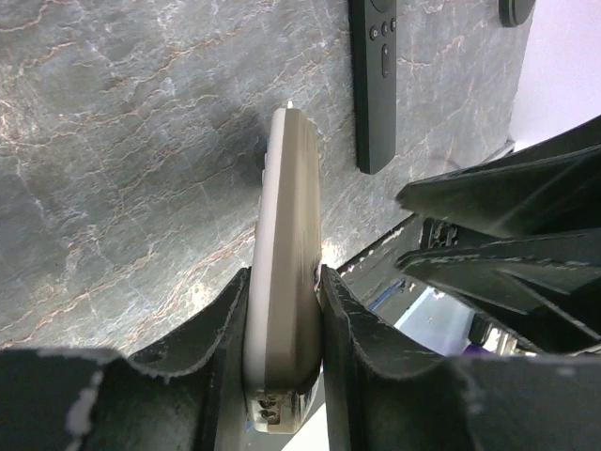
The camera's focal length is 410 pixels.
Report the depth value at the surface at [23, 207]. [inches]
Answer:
4.8 inches
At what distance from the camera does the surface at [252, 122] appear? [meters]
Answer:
0.193 meters
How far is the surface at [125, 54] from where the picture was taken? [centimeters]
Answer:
13.6 centimeters
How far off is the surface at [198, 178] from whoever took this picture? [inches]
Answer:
6.9 inches
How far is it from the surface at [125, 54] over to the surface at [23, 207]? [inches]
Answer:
2.4 inches
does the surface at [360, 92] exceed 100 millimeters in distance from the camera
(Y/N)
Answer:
Y
